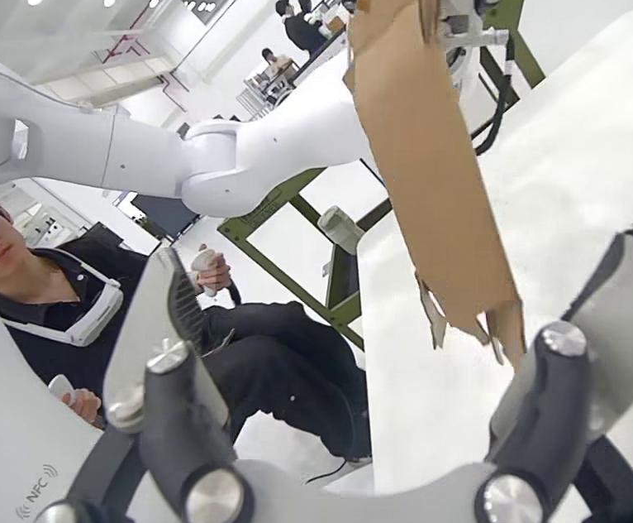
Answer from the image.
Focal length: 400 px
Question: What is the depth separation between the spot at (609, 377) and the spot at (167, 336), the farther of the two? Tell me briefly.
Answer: Close to 27 millimetres.

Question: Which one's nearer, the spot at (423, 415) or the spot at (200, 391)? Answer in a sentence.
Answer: That would be the spot at (200, 391).

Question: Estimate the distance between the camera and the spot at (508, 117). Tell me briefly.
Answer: Close to 618 millimetres.

